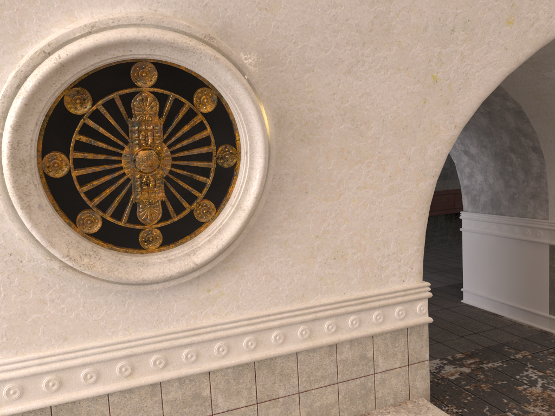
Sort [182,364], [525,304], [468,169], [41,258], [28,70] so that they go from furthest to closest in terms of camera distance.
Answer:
[468,169]
[525,304]
[182,364]
[41,258]
[28,70]

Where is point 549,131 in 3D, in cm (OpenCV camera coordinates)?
(277, -78, 489)

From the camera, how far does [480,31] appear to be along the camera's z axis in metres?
2.51

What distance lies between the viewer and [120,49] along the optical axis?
1.85 meters

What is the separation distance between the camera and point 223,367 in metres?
2.51

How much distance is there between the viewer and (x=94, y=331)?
228cm

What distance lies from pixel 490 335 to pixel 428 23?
4.05 m

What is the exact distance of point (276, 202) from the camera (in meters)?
2.50

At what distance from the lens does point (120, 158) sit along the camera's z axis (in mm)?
2107

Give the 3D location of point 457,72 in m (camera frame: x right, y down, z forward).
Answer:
(0.98, -0.74, 2.61)

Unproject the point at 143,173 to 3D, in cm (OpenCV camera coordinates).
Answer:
(-60, -15, 216)

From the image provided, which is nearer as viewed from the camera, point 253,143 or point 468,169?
point 253,143

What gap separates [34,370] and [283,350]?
1222 millimetres

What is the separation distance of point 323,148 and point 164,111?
85 centimetres

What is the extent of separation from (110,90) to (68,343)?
1234mm

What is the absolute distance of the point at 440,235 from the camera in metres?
13.5

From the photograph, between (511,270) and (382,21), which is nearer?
(382,21)

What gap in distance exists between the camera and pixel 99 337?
2.29m

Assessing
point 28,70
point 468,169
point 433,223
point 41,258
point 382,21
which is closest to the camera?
point 28,70

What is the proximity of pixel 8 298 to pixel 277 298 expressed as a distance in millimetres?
1292

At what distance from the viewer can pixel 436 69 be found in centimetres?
255

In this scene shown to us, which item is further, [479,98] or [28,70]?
[479,98]

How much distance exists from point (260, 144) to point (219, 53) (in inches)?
18.1
